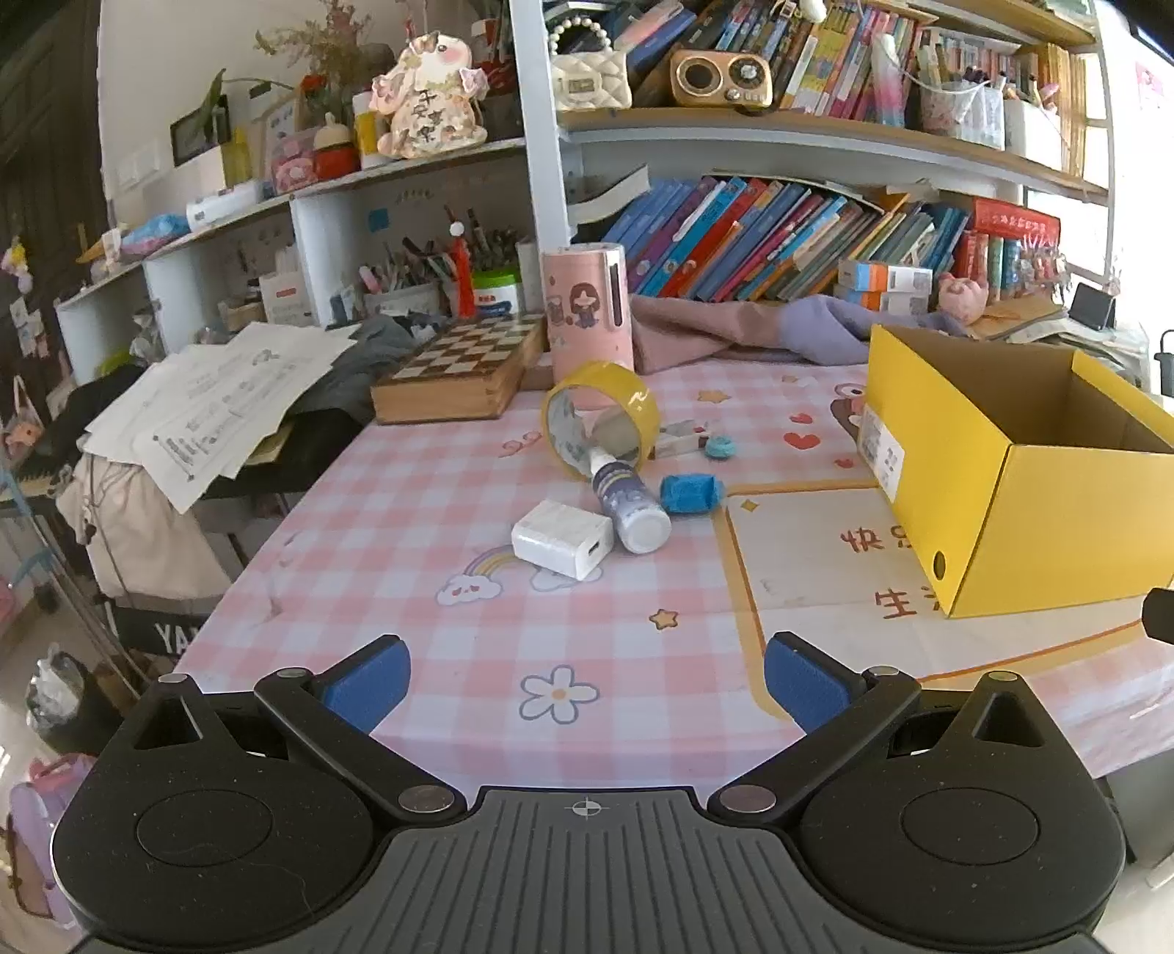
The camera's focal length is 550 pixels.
Which of the bottle at column 642, row 521 and the chessboard box at column 475, row 395 is the camera farther from? Answer: The chessboard box.
What's the depth to the yellow tape roll? (Unit: inches) Round it. Answer: 16 inches.
